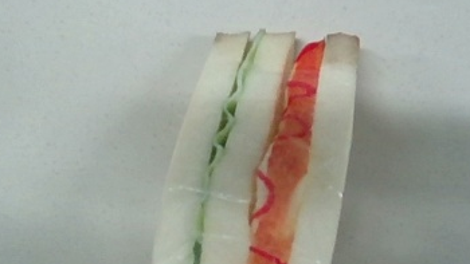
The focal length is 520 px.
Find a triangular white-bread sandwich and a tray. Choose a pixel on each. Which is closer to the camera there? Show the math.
Triangular white-bread sandwich: at (245, 243), depth: about 13.0 cm
Tray: at (35, 2), depth: about 18.6 cm
Depths: 13.0 < 18.6
Answer: triangular white-bread sandwich
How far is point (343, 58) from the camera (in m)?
0.17
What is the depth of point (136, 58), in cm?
19.1
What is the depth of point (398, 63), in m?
0.19
